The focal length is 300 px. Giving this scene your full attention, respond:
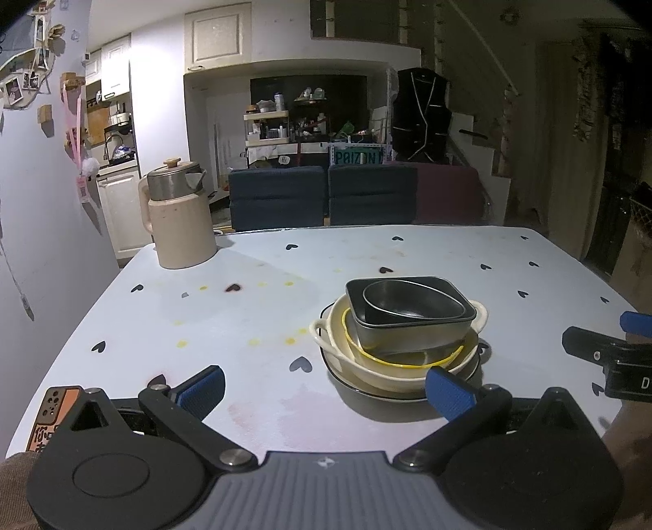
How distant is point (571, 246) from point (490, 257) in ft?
8.686

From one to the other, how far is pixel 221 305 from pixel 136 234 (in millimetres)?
2377

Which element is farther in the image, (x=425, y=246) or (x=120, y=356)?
(x=425, y=246)

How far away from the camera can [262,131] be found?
6.651ft

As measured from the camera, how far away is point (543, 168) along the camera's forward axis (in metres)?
2.366

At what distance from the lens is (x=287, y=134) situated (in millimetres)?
2057

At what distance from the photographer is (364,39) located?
5.108 ft

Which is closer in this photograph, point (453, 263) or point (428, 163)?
point (453, 263)

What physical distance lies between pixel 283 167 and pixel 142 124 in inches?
47.38

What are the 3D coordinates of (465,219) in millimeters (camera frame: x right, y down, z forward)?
(1126, -637, 2208)

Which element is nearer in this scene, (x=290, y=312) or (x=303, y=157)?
(x=290, y=312)

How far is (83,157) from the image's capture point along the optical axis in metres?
0.828

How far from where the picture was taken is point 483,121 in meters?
1.932

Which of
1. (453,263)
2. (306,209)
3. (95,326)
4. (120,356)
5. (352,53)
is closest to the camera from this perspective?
(120,356)

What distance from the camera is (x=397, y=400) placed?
30.3 cm

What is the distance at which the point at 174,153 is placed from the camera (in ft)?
6.269

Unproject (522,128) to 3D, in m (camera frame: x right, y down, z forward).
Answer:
(1.816, -1.571, 2.046)

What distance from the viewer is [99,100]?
1.555 metres

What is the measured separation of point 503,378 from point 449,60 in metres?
2.429

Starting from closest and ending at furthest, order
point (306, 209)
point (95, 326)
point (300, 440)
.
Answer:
point (300, 440)
point (95, 326)
point (306, 209)

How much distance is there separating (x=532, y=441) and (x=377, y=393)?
276 mm

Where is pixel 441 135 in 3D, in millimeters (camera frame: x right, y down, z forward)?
(870, -1226, 1926)

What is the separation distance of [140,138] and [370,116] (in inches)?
74.13
